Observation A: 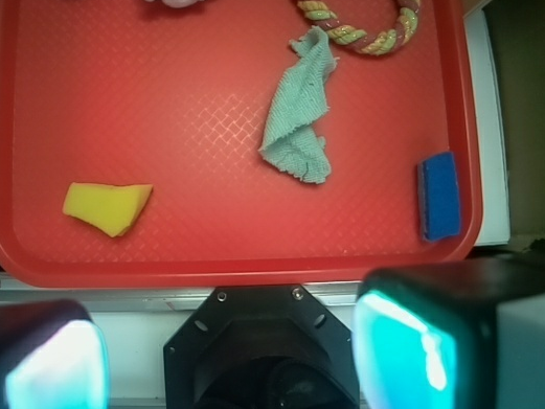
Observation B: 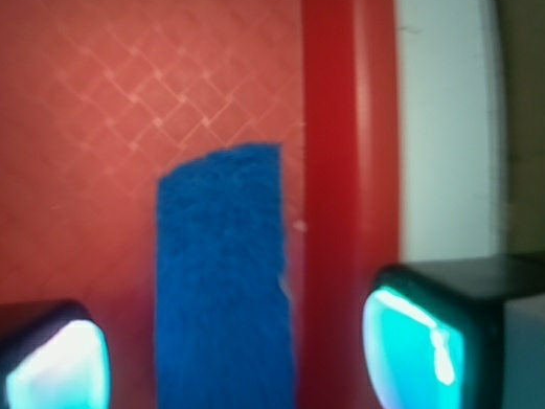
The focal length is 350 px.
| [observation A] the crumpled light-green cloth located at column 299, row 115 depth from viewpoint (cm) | 24.0 |
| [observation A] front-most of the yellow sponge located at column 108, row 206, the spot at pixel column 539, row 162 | yellow sponge located at column 108, row 206 |
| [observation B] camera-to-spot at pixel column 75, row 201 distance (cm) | 6.9 |
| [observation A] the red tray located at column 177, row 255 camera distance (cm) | 26.8 |
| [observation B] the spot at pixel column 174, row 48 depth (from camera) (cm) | 7.3 |
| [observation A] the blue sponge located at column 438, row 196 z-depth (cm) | 28.0 |
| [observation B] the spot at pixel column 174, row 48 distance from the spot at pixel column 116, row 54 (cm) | 1.3 |
